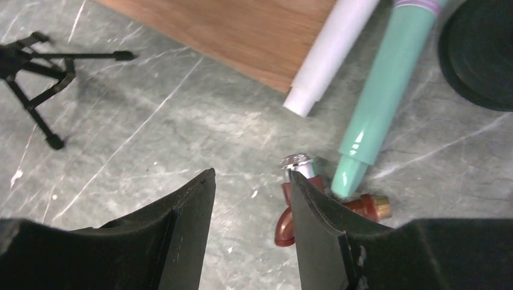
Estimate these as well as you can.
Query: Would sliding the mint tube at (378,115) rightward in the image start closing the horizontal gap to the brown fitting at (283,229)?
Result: No
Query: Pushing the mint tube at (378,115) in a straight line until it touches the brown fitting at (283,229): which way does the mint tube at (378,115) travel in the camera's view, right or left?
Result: Left
